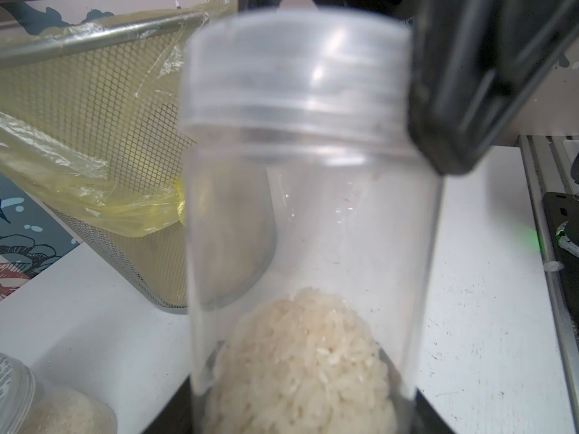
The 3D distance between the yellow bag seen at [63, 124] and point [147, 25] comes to 8.0 cm.
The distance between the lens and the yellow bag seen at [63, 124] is 15.8 cm.
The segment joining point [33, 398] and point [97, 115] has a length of 19.3 cm.
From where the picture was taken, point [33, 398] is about 18.2 cm away.
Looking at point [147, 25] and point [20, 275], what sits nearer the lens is point [147, 25].
